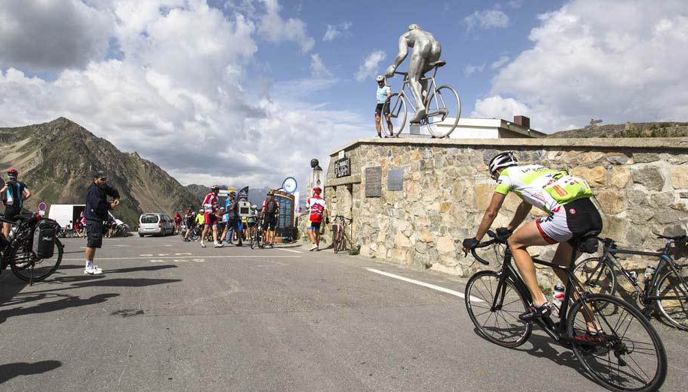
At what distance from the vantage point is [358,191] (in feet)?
43.7

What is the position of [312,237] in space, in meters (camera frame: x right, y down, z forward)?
(-1.02, 1.36, 15.15)

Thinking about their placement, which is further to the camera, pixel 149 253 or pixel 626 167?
pixel 149 253

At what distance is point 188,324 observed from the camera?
472 centimetres

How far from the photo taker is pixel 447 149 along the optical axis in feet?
31.1

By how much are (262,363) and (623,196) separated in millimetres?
5146

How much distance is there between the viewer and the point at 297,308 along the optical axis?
555cm

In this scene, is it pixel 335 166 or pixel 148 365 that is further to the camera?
pixel 335 166

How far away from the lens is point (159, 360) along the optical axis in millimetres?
3707

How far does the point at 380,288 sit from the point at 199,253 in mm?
6895

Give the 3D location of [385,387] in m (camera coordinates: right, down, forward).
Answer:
(0.29, 1.35, 3.33)

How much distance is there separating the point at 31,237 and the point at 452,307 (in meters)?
5.91

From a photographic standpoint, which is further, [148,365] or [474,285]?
[474,285]

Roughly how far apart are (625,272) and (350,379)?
385 centimetres

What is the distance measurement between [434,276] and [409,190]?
105 inches

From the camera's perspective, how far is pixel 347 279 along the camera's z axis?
780 cm

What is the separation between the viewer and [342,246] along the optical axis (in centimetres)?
1366

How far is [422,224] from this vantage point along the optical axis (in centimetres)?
1003

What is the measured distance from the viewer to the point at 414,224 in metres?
10.3

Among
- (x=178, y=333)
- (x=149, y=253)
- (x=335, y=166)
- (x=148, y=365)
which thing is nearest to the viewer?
(x=148, y=365)

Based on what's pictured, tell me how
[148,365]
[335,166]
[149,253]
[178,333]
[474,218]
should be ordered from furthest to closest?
[335,166] → [149,253] → [474,218] → [178,333] → [148,365]

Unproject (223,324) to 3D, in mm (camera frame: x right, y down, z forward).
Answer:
(-1218, 1299, 4772)

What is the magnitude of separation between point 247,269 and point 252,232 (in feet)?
23.4
